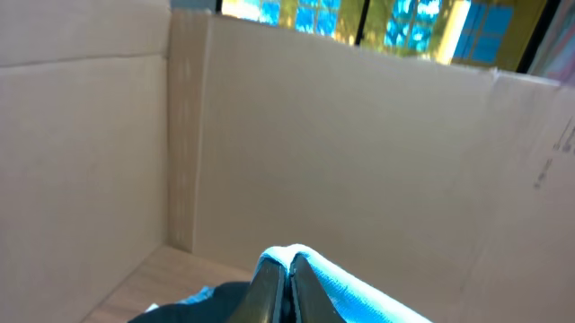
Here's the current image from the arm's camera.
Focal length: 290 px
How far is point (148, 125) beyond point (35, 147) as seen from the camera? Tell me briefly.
By about 27.5 centimetres.
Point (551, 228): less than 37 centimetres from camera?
no
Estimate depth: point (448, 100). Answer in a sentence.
Its depth is about 68.0 centimetres.
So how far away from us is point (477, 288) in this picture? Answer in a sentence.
That's 80.6 centimetres.
